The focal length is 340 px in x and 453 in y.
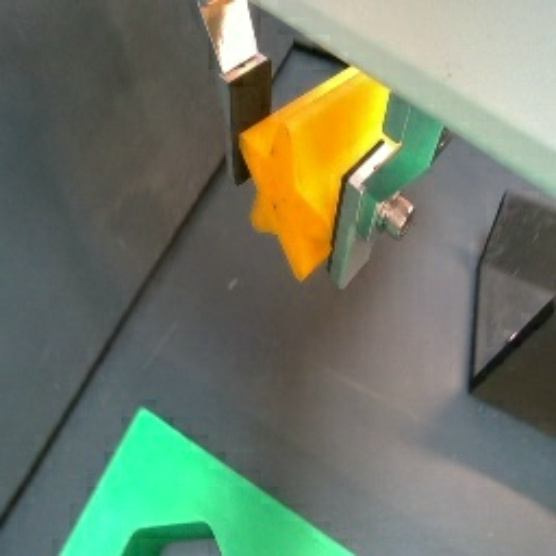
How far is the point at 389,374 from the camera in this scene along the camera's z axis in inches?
8.29

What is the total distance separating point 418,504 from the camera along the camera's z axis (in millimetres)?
179

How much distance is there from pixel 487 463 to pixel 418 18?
0.195 metres

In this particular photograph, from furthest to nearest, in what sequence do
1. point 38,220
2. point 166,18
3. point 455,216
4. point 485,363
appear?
1. point 455,216
2. point 166,18
3. point 485,363
4. point 38,220

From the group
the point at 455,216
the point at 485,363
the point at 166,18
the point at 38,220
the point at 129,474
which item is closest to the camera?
the point at 129,474

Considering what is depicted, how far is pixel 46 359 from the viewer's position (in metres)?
0.182

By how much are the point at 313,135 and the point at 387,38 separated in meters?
0.062

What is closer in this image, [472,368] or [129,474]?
[129,474]

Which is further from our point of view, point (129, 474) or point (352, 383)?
point (352, 383)

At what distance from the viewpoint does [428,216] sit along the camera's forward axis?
27.0 cm

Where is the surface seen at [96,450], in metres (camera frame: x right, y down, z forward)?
(-0.096, 0.070, 0.185)

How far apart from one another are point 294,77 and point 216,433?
0.901 ft

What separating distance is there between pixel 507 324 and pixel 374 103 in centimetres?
15.6

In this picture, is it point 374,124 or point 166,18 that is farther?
point 166,18

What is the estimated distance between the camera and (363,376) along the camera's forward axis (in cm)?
21.0

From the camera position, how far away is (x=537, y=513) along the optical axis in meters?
0.179

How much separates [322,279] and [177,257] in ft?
0.342

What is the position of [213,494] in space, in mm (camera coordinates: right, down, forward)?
(-23, 63, 133)

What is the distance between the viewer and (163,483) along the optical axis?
0.134 metres

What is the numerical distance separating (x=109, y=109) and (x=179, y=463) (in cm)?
17.2

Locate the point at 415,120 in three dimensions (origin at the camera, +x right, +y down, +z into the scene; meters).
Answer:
(0.040, -0.034, 0.094)

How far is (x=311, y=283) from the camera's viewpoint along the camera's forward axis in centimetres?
23.8

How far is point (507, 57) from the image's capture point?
5.6cm
